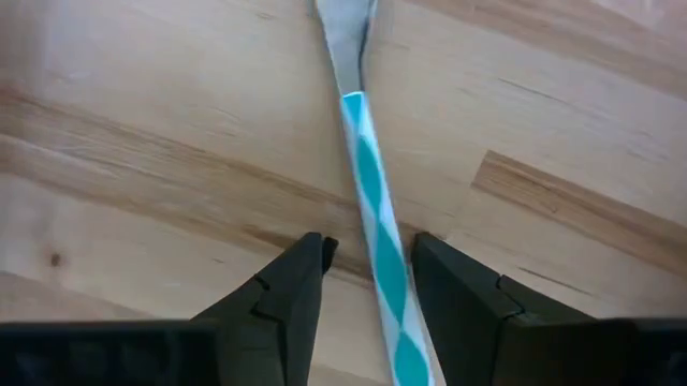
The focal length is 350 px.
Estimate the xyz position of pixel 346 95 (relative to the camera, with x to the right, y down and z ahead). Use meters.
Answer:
(0.001, -0.026, 0.093)

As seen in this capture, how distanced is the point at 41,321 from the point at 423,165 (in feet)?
0.433

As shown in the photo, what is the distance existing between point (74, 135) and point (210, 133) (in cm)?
3.8

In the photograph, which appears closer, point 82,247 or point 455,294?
point 455,294

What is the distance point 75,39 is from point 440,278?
0.110m

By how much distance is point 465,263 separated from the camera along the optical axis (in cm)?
8.3

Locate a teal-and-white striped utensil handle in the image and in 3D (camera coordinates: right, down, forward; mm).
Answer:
[370,193], at (8, 0, 96)

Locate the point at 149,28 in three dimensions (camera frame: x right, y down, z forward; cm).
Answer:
(-4.9, -4.3, 8.9)

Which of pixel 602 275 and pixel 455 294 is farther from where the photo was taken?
pixel 602 275

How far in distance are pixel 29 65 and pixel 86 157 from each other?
26 mm

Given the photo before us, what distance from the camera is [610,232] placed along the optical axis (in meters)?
0.107

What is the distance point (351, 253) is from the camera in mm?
108

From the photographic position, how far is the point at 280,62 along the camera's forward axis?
0.093 metres

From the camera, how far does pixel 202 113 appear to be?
0.312 ft

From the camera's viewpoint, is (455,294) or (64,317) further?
(64,317)

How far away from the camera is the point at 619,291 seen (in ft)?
0.367

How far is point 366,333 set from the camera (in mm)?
115

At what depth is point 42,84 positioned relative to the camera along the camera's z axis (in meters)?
0.091
